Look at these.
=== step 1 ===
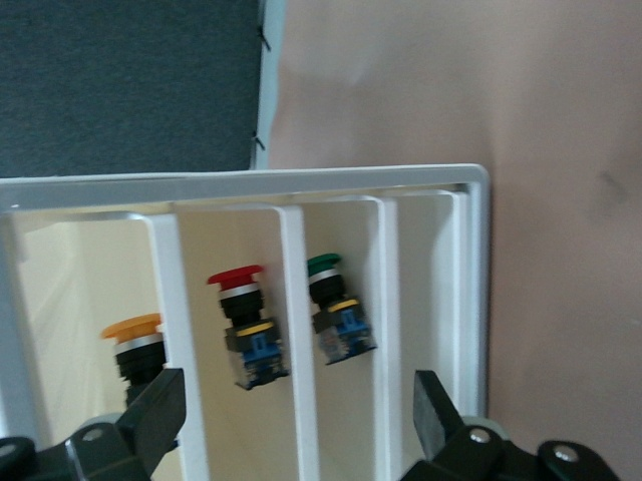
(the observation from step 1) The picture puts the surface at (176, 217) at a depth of 17.4 cm.
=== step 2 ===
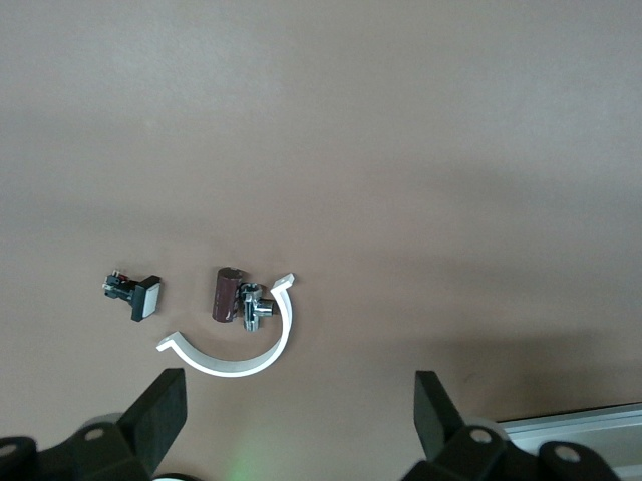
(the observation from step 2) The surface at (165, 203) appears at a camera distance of 45.0 cm.
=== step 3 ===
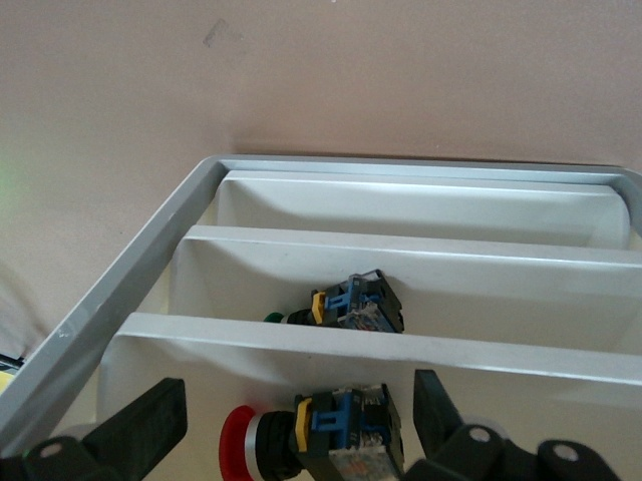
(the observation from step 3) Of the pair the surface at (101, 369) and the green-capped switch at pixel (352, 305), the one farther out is the green-capped switch at pixel (352, 305).
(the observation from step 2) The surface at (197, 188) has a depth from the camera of 44.3 cm.
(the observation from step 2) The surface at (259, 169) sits 43.3 cm from the camera.
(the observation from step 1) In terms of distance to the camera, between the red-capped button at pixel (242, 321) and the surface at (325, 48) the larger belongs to the surface at (325, 48).
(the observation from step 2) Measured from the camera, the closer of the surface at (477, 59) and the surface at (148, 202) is the surface at (477, 59).
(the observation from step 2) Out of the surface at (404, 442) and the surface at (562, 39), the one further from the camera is the surface at (404, 442).
